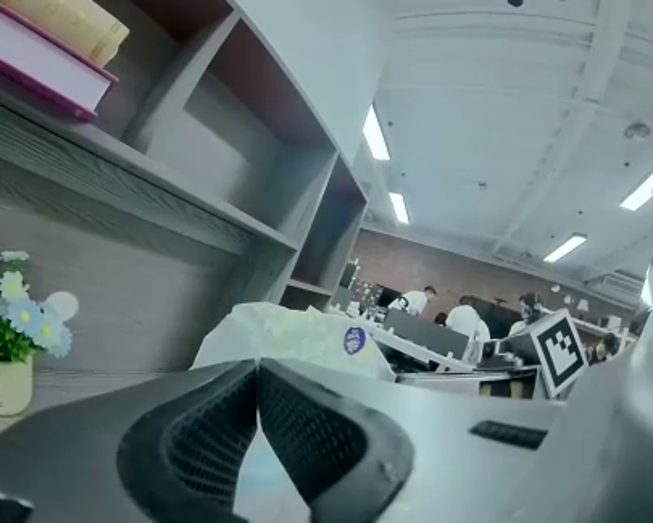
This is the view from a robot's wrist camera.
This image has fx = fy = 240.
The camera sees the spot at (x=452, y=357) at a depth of 2358 mm.
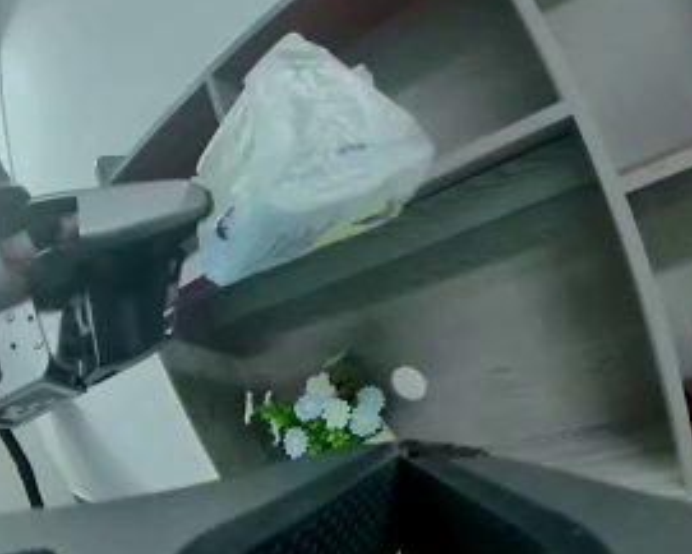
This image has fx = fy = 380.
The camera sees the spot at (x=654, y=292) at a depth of 224 mm.
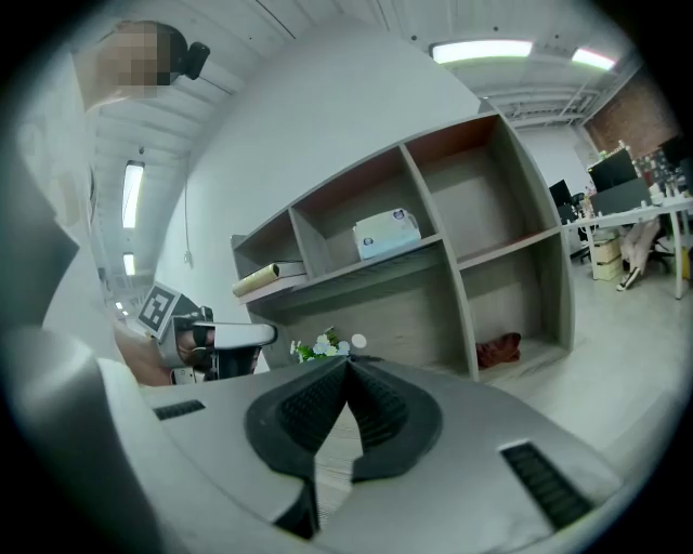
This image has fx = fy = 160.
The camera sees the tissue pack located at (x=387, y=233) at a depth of 347 mm.
